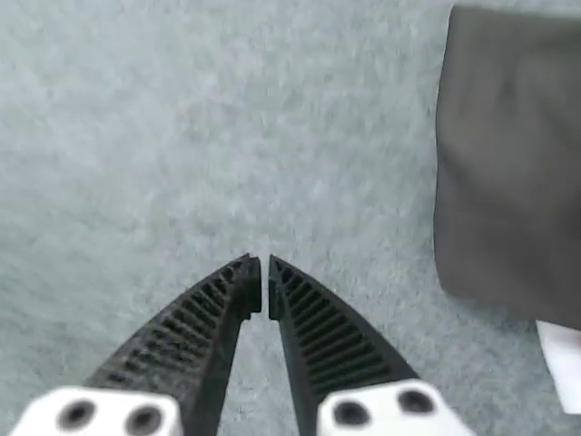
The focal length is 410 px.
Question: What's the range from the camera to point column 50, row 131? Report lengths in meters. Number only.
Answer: 0.270

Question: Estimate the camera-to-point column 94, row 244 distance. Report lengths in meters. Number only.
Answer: 0.255

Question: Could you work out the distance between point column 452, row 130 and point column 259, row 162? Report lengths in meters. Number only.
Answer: 0.111

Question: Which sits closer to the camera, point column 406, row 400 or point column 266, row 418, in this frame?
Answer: point column 406, row 400

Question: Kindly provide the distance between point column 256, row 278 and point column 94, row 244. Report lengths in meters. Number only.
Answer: 0.167

